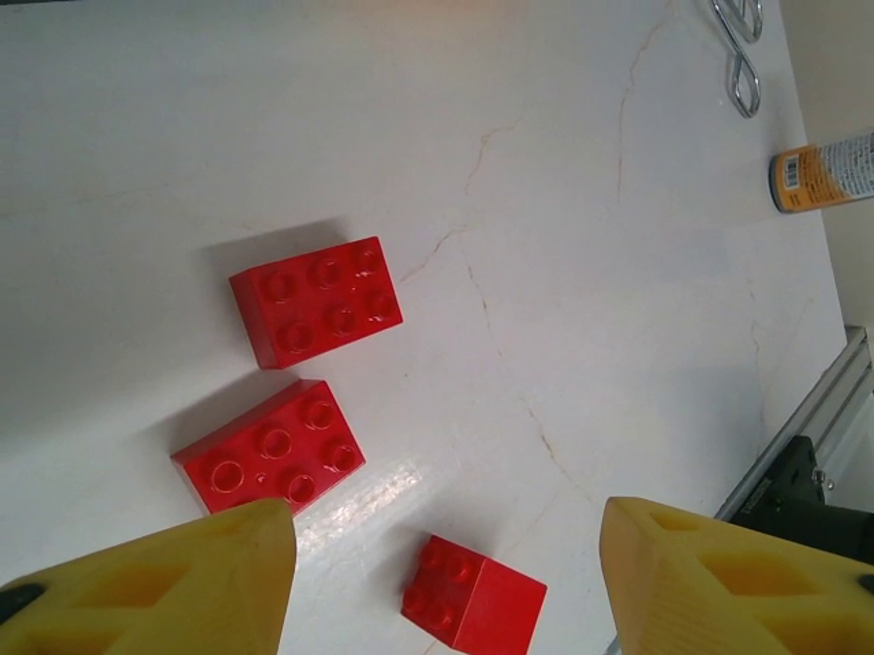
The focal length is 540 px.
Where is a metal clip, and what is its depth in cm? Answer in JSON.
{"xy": [738, 56], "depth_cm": 40.9}
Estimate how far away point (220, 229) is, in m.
0.172
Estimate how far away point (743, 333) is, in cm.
39.1
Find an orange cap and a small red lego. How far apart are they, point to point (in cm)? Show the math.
Orange cap: pixel (826, 169), depth ~ 40.6 cm
Small red lego: pixel (471, 594), depth ~ 18.5 cm
Gap across the image ~ 35.6 cm
Depth gap = 40.6 - 18.5 = 22.1 cm
Straight-line distance = sqrt(gap across the image**2 + depth gap**2) = sqrt(35.6**2 + 22.1**2) = 41.9 cm
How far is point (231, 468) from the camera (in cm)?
15.1
